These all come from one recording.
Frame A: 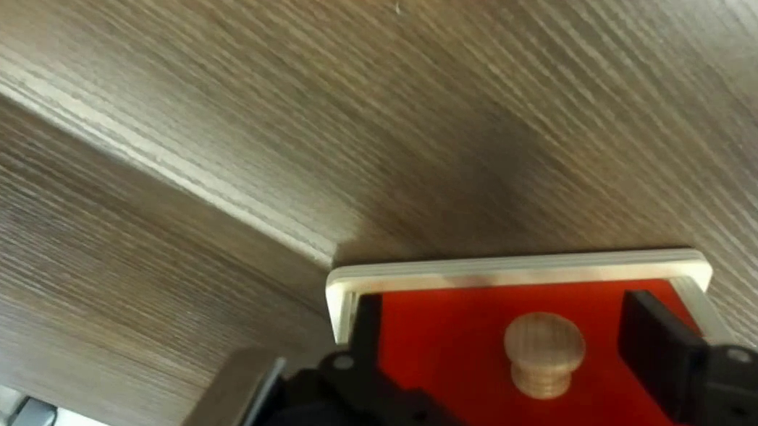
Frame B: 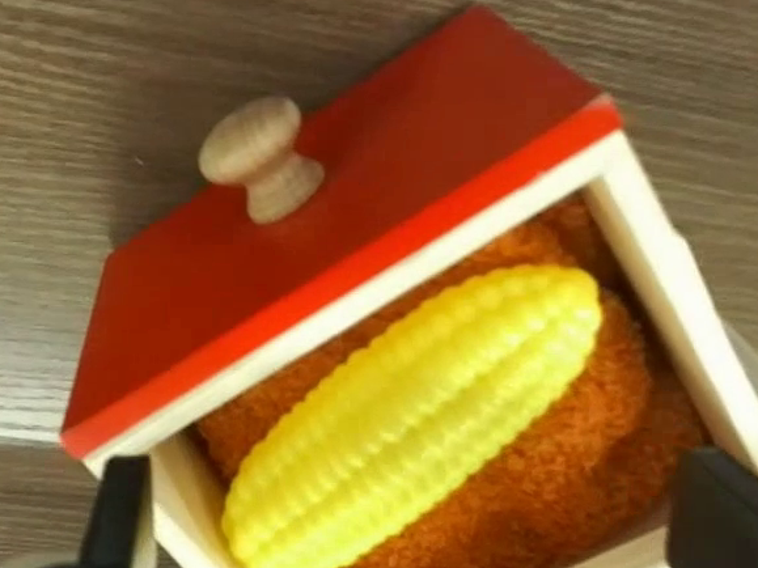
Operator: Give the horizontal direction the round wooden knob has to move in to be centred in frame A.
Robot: left
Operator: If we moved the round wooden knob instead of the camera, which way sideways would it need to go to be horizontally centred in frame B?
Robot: right
